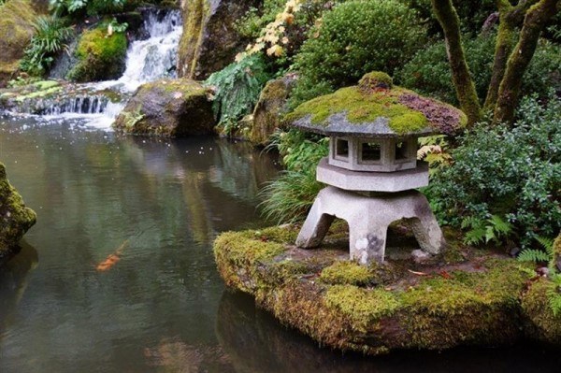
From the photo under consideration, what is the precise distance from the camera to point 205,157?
13.3 m

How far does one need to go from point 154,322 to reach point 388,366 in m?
2.25

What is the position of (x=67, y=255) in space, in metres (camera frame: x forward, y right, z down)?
(7.60, -2.62, 0.85)

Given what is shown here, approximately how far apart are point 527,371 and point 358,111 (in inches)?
101

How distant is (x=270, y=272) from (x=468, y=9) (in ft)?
24.4

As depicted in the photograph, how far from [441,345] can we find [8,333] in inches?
154

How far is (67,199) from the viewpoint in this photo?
9906 mm

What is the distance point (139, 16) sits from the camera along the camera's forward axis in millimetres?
22766

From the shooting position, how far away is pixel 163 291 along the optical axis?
21.6ft

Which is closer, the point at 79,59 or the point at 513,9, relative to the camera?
the point at 513,9

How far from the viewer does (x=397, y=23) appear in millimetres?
10281

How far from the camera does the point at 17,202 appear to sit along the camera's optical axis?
7465 mm

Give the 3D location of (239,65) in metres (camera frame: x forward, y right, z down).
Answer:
(15.66, -1.03, -3.06)

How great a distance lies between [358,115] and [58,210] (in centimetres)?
572

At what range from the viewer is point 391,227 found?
6.78 metres

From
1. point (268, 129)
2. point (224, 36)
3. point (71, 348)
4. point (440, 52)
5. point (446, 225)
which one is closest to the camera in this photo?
point (71, 348)

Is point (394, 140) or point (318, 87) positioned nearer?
point (394, 140)

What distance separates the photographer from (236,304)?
20.6ft

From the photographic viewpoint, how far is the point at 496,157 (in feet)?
19.9

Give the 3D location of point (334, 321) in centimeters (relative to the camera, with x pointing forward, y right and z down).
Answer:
(515, 45, 112)

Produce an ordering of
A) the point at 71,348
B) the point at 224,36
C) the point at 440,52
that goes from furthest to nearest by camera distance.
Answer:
the point at 224,36 → the point at 440,52 → the point at 71,348

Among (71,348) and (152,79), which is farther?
(152,79)

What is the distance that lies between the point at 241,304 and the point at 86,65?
17.0m
